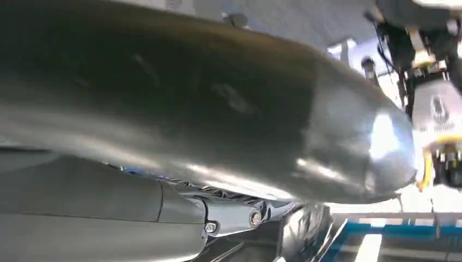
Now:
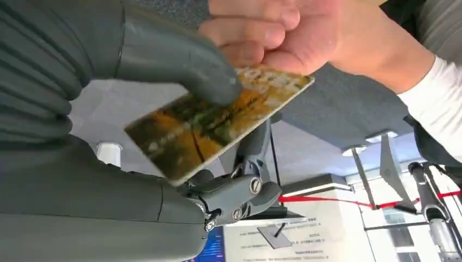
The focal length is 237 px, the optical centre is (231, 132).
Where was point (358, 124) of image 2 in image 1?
[322, 31]
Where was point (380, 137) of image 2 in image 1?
[340, 47]
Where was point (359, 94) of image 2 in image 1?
out of view
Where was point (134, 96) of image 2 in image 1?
out of view
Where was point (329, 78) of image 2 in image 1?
out of view
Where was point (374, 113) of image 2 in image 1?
[337, 17]
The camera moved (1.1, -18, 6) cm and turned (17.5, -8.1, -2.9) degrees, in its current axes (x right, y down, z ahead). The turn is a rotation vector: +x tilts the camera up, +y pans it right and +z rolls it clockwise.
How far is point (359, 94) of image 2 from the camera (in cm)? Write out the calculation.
Same point in image 1: out of view, so can't triangulate
Depth ≈ 217.1 cm
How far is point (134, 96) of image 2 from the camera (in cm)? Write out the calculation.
Same point in image 1: out of view, so can't triangulate
Depth ≈ 186.3 cm
